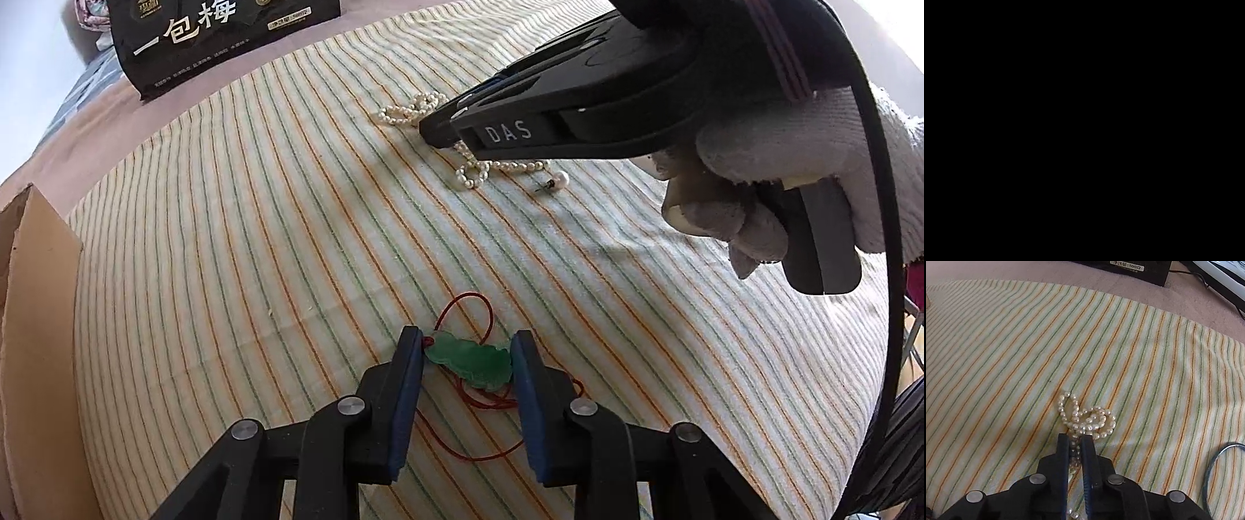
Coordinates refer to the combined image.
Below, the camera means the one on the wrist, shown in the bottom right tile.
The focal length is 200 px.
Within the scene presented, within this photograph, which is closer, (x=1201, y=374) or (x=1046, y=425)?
(x=1046, y=425)

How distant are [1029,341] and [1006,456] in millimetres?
97

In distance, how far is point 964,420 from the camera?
0.409ft

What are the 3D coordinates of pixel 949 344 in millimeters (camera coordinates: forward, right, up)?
(159, -131, 44)

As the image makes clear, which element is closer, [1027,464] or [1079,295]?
[1027,464]

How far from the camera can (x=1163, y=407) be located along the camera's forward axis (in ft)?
0.454

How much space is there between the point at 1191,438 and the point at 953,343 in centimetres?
22.0

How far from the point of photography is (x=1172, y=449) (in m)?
0.123

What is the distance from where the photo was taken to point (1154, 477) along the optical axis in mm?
114

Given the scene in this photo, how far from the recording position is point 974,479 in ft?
0.345

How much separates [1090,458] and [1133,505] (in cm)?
3.7

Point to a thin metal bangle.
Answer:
(1233, 514)

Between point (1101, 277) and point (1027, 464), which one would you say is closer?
point (1027, 464)

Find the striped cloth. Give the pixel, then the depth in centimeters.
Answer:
[991,369], 14.8 centimeters

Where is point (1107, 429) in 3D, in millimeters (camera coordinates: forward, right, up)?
(129, 14, -25)

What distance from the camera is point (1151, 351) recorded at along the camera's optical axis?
0.542 feet

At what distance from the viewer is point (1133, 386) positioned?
0.146 m

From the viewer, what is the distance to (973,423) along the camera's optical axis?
12.4cm

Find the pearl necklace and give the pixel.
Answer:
(1089, 418)

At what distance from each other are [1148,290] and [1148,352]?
0.388 ft
